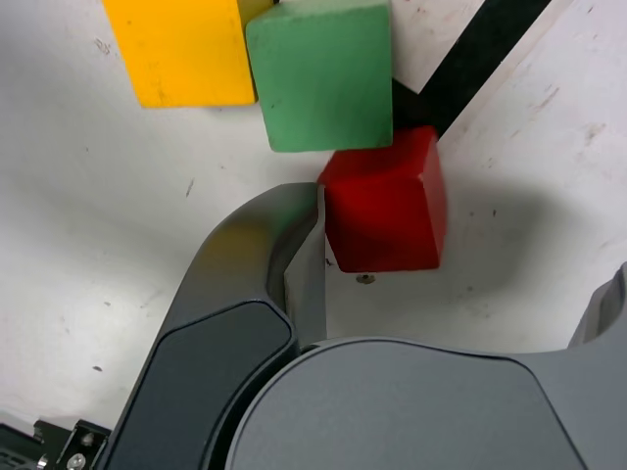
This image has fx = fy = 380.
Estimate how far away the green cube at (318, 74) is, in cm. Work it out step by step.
Real span: about 3.8 cm
Edge pixels: (254, 77), (391, 71)
Span in the image = sqrt((391 - 254)^2 + (77 - 71)^2) = 137 px
Distance from the camera = focal length * real span / span in the image = 380 * 3.8 / 137 = 10.5 cm
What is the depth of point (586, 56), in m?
0.13
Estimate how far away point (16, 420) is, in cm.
40.8
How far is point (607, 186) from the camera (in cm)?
15.2
